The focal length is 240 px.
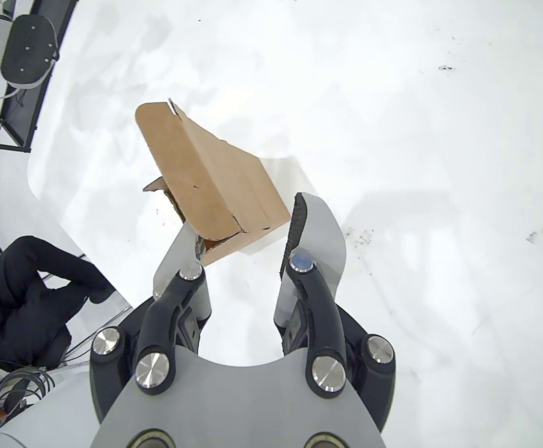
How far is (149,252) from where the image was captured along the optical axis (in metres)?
0.335

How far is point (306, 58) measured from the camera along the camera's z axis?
236mm

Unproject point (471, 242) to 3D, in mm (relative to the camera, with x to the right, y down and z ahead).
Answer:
(172, 17, 211)

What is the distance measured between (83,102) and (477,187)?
55.1 centimetres

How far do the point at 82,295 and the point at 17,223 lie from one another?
150.0 centimetres

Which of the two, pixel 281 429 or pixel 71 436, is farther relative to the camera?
pixel 71 436

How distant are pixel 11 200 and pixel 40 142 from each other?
2.127 m

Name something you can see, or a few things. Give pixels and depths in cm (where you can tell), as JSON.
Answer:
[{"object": "table", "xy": [391, 102], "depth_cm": 21.8}, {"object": "carton", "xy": [214, 187]}]

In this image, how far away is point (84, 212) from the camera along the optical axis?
0.378 meters

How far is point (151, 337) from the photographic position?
6.5 cm

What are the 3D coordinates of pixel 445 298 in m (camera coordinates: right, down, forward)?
(0.155, 0.067, 0.222)

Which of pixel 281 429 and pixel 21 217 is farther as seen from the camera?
pixel 21 217

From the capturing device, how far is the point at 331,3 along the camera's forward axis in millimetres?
221

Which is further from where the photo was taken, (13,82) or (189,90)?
(189,90)

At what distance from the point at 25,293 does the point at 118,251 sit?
863mm

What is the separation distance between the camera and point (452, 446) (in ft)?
0.754

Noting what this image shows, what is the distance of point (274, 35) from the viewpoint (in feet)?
0.799

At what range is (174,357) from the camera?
6.2 centimetres
